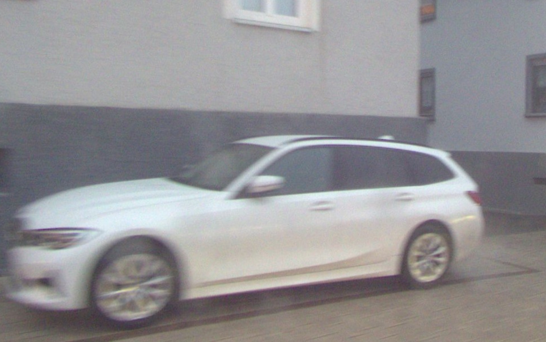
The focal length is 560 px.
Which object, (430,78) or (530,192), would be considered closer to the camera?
(530,192)

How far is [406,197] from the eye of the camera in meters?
5.34

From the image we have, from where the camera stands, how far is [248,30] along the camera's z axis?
22.8 ft

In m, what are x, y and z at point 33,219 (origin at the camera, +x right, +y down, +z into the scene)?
(-1.78, 0.35, 4.39)

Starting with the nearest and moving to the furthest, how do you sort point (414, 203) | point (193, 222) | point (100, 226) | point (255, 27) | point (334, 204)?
1. point (100, 226)
2. point (193, 222)
3. point (334, 204)
4. point (414, 203)
5. point (255, 27)

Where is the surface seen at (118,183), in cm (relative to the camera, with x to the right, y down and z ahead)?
(-136, 10, 513)

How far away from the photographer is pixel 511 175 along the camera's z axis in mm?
13406

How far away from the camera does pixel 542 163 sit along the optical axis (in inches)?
499

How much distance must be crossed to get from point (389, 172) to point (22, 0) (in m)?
3.99

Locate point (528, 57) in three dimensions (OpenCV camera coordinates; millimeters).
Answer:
(6134, -2598, 12979)

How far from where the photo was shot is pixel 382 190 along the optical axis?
5257mm

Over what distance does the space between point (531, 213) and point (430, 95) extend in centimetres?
487

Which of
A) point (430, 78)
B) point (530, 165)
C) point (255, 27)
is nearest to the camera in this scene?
point (255, 27)

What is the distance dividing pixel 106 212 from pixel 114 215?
2.7 inches

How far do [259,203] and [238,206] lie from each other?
189 mm

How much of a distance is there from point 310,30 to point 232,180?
3.38 metres

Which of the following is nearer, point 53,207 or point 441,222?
point 53,207

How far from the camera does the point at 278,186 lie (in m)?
4.73

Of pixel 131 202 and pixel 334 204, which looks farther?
pixel 334 204

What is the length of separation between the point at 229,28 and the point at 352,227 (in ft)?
10.1

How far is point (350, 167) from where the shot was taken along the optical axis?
5140 millimetres

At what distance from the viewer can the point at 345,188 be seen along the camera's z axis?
16.7ft

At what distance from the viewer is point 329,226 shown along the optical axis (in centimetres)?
492
